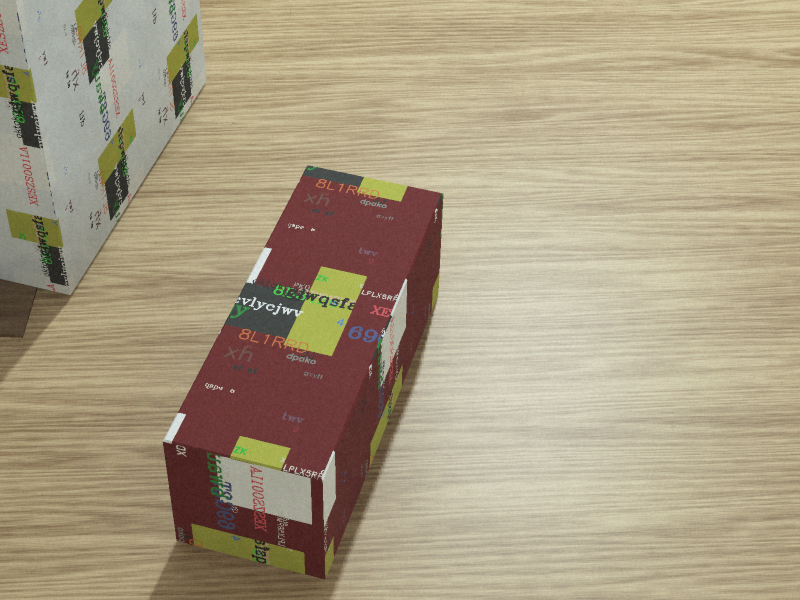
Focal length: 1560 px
Q1. I want to know how far the spot at (625, 309) is from the camera.
A1. 838 mm

Q2. Tell me the distance from the camera to the box located at (306, 373).
A2. 702 mm

Q3. What's the depth of the spot at (16, 195) in this frame?
A3. 792 mm

Q4. What distance is the spot at (504, 451) from the camera at?
A4. 767 mm

Q5. How far back from the spot at (355, 298) is the spot at (579, 166) along the optical axis?
A5. 184 mm

Q6. Range to the spot at (330, 302)?
A6. 734 mm

